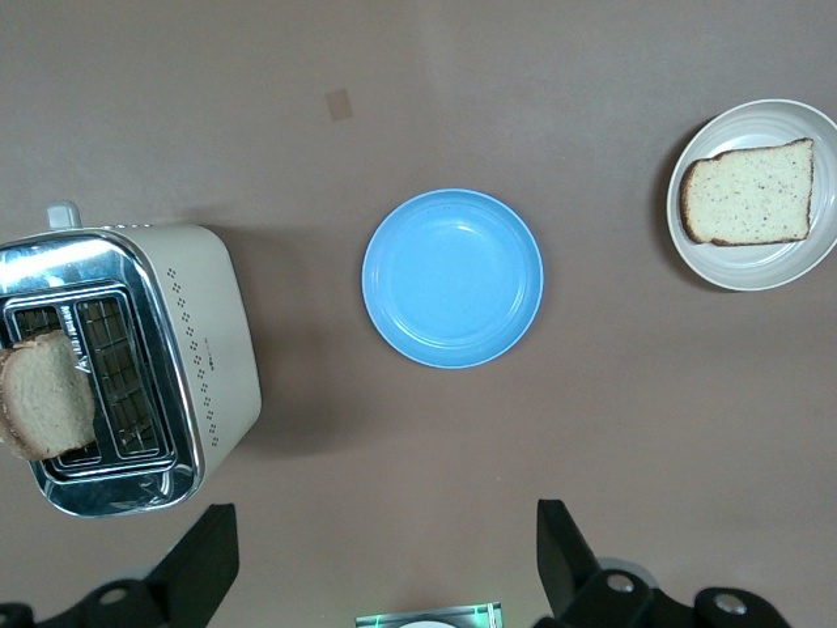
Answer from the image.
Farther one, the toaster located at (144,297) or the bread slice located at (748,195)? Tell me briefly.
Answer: The bread slice is the farther one.
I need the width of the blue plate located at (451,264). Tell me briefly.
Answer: About 19.9 cm across.
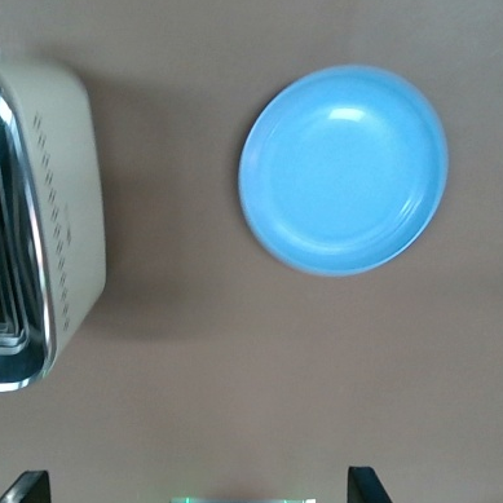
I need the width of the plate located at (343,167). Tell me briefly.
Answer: About 20.1 cm across.
